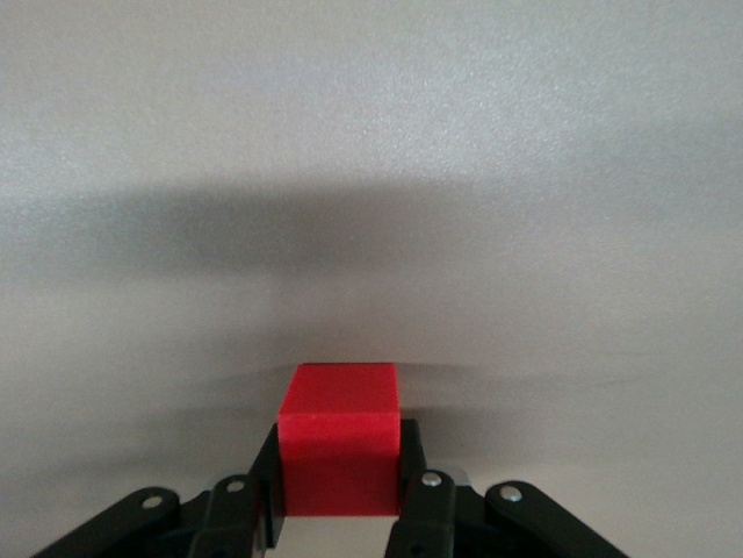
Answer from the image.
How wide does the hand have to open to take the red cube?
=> 3.4 centimetres
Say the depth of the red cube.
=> 12.5 centimetres
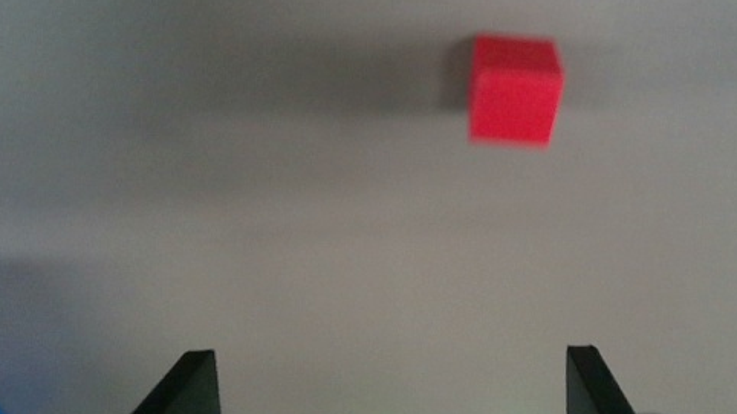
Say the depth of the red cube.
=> 23.4 centimetres
